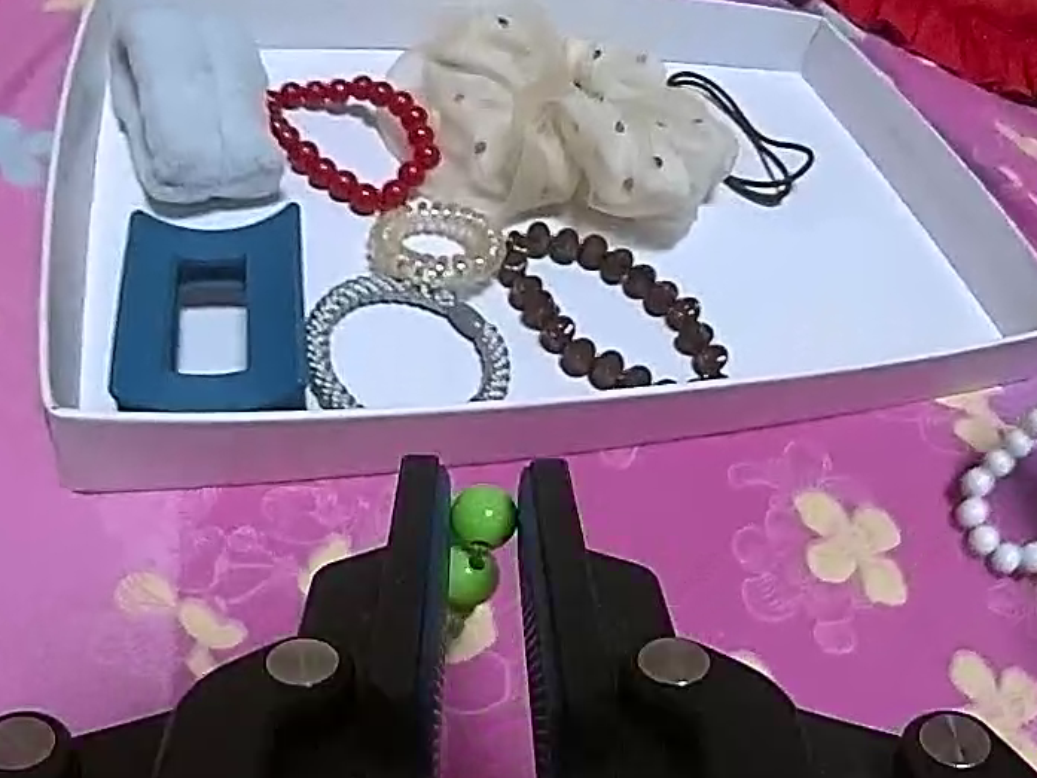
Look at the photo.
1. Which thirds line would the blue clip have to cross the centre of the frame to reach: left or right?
right
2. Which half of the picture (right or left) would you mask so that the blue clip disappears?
left
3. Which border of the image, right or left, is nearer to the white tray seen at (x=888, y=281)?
right
